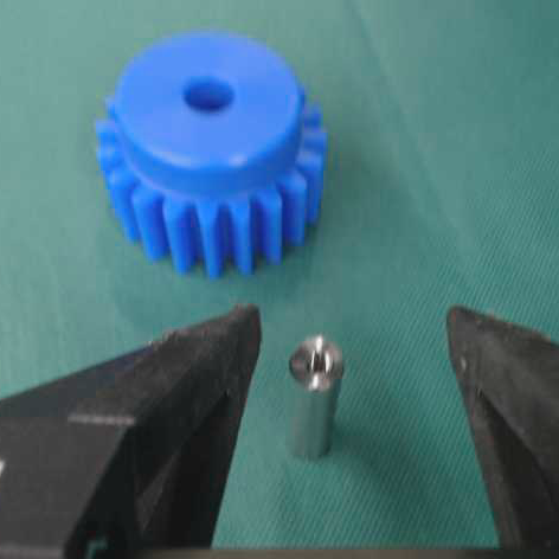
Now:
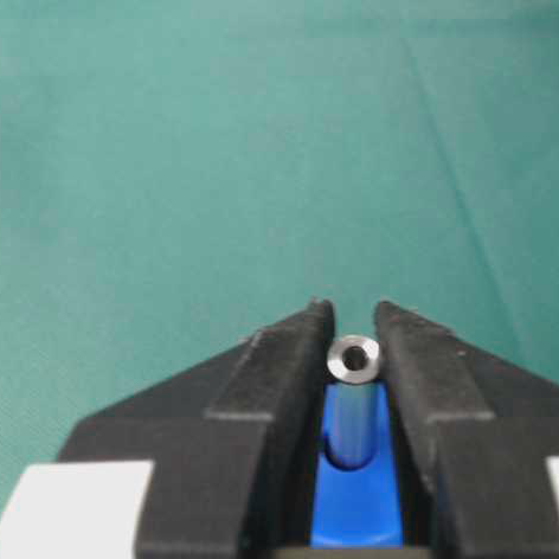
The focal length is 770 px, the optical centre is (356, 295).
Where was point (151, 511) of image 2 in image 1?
on the gripper
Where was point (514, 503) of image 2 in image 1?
on the gripper
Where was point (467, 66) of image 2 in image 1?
out of view
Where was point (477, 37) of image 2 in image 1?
out of view
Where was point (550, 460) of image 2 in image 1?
on the gripper
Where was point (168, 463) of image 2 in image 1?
on the gripper
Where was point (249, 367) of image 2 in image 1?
on the gripper
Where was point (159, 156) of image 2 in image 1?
out of view
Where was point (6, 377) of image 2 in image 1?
out of view
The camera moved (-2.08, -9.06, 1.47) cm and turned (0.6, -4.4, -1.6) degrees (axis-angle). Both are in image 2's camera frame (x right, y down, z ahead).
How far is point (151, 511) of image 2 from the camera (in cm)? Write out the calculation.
Match in image 1: it moves with the camera, so can't triangulate
Depth ≈ 7.7 cm
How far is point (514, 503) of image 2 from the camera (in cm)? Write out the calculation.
Match in image 1: it moves with the camera, so can't triangulate
Depth ≈ 7.7 cm
